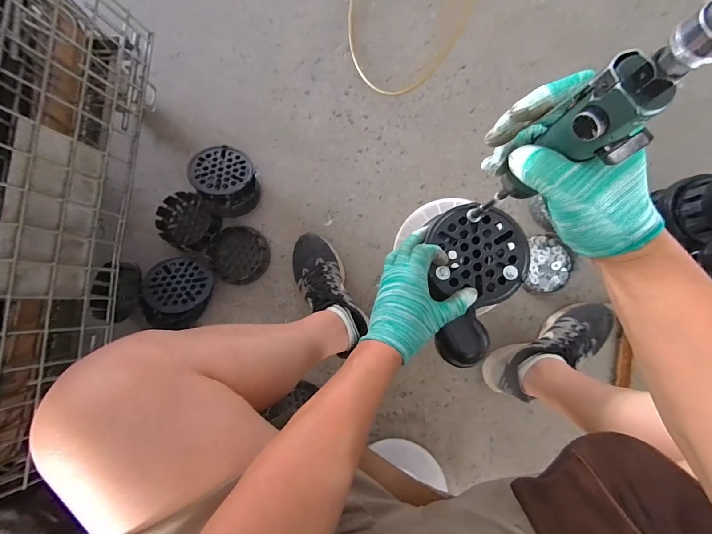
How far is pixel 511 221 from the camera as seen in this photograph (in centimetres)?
43.2

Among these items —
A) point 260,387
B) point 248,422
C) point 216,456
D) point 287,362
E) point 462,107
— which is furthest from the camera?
point 462,107

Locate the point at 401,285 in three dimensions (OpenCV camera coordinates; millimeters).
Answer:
(56, 23, 397)

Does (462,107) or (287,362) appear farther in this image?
(462,107)

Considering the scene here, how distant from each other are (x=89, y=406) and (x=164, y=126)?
0.728m

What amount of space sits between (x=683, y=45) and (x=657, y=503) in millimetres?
389

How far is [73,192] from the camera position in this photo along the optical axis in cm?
50.0

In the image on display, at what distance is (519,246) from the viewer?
1.405ft

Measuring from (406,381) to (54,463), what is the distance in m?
0.585

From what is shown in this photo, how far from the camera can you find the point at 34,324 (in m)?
0.520

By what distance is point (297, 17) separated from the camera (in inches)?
31.64

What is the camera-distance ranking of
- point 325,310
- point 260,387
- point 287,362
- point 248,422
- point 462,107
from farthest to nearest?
point 462,107 → point 325,310 → point 287,362 → point 260,387 → point 248,422

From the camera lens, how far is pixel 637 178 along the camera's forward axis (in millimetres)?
232

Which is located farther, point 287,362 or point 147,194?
point 147,194

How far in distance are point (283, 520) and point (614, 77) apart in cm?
36.2

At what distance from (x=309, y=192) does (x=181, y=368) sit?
532 millimetres

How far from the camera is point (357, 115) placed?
76.8cm

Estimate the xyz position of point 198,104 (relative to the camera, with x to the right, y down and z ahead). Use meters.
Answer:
(-0.385, -0.397, 0.790)

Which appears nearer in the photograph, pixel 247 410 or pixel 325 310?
pixel 247 410

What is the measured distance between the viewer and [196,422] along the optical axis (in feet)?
0.933

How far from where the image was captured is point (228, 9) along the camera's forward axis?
795 millimetres

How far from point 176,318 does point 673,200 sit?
1048 millimetres

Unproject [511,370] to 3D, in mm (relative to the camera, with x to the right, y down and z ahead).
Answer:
(302, 202, 628)
